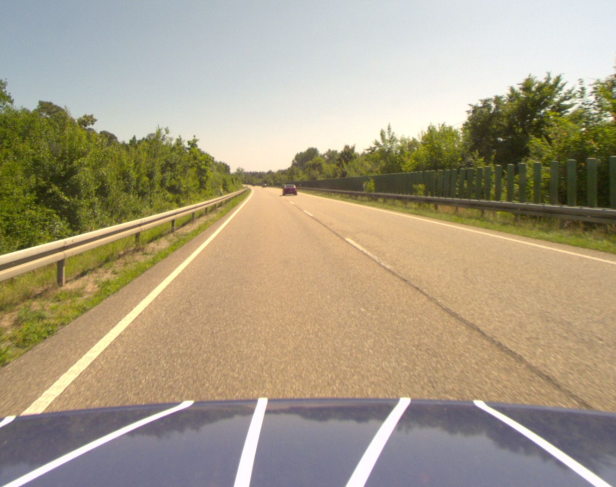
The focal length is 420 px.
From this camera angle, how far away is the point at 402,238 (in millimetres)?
12302

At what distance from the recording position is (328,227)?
15.7m

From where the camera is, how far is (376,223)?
1647 cm

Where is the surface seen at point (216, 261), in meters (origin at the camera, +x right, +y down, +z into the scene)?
(-2.05, 0.39, 9.19)

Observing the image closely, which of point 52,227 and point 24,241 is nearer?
point 24,241

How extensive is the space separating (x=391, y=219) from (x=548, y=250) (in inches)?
326

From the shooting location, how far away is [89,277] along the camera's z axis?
829cm

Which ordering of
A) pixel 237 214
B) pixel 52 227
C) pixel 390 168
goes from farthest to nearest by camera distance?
pixel 390 168 > pixel 237 214 > pixel 52 227

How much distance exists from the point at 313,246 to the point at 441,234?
4.23 metres

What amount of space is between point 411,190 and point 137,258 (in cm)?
1602

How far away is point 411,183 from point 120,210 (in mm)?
14535

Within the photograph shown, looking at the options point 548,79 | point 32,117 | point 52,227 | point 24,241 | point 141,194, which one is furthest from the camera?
point 32,117

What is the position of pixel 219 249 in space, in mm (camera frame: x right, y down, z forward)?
(-2374, 130, 11010)

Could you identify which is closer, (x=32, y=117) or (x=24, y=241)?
(x=24, y=241)

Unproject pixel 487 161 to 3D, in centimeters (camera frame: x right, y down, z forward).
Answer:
(1049, -494, 2587)

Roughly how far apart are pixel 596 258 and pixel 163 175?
72.4 ft

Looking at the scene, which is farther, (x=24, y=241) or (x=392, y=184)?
(x=392, y=184)

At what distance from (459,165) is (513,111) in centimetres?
547

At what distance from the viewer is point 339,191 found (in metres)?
41.0

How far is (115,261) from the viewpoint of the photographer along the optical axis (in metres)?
9.83

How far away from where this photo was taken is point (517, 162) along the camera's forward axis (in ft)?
81.2

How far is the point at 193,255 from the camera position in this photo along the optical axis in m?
10.0

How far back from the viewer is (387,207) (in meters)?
23.7
